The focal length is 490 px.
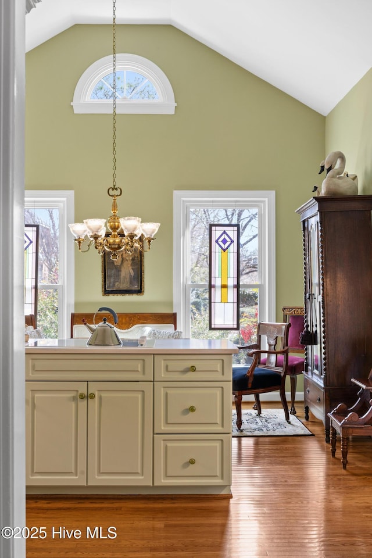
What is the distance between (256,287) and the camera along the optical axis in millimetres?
5852

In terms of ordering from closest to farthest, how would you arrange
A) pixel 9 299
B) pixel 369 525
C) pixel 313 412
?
pixel 9 299, pixel 369 525, pixel 313 412

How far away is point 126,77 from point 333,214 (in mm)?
3096

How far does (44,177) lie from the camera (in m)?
5.68

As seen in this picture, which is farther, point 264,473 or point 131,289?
point 131,289

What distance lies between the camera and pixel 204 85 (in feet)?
18.9

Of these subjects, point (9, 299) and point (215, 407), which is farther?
point (215, 407)

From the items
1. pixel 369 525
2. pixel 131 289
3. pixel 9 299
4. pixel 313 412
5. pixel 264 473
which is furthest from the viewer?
pixel 131 289

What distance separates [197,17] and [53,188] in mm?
2462

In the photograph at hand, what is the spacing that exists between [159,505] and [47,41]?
205 inches

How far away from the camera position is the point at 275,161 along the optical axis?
18.9 ft

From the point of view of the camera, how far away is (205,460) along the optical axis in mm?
3012

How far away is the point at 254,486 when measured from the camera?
3227 mm

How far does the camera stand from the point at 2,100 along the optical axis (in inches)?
39.2

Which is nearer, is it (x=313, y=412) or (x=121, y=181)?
(x=313, y=412)

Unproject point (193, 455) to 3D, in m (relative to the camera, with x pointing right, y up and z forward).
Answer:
(0.05, -1.10, 3.01)

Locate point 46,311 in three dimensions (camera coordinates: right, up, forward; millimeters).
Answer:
(-1658, -384, 5785)

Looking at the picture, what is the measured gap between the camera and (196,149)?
5.74 meters

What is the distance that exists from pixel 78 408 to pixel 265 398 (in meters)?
3.25

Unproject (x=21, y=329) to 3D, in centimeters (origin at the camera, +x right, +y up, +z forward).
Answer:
(-36, -11, 107)

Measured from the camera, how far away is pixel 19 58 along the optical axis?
106 cm

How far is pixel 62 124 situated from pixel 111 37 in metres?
1.18

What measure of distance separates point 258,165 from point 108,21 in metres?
2.41
